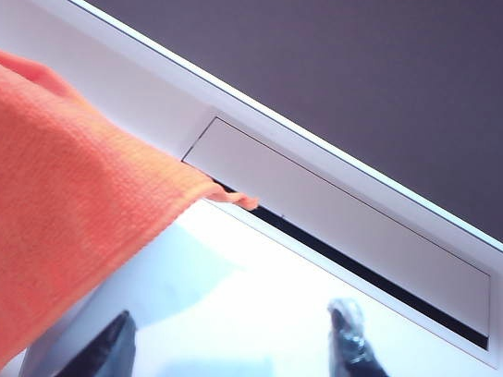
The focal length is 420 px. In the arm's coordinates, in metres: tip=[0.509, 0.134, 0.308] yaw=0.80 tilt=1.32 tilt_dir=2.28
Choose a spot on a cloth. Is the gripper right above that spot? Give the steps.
Cloth: pixel (75, 194)
Where the gripper would land: below the image
Offset right in the image ~ -0.054 m
Offset up in the image ~ 0.064 m
Image right, in the arm's axes = (cos(yaw), sin(yaw)) = (cos(0.80), sin(0.80)) = (0.697, 0.717)
Image up, in the arm's axes = (-sin(yaw), cos(yaw)) = (-0.717, 0.697)
Move = offset right * image right + offset up * image up = -0.054 * (0.697, 0.717) + 0.064 * (-0.717, 0.697) = (-0.084, 0.006) m
Target = tip + move = (0.509, 0.134) + (-0.084, 0.006) = (0.425, 0.140) m
Distance to move = sqrt((-0.084)**2 + 0.006**2) = 0.084 m
Lined up (within 0.02 m)? 0.084 >= 0.02, so no
